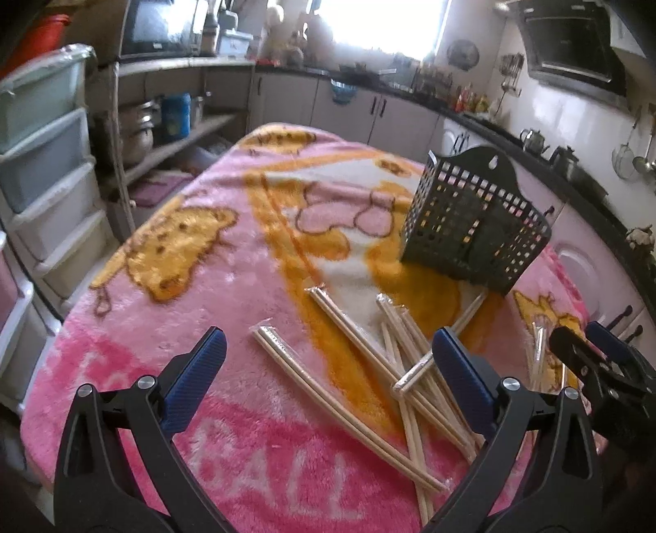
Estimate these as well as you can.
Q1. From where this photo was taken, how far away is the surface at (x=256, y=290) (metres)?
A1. Around 0.223 metres

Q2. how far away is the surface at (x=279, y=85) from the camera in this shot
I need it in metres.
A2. Around 1.324 metres

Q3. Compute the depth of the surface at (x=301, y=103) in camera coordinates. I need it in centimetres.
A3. Around 140.5 centimetres

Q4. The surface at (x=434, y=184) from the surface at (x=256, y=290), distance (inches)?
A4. Around 8.0 inches

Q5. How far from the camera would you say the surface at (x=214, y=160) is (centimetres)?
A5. Around 111.3 centimetres

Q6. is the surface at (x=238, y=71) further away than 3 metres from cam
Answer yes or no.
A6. No

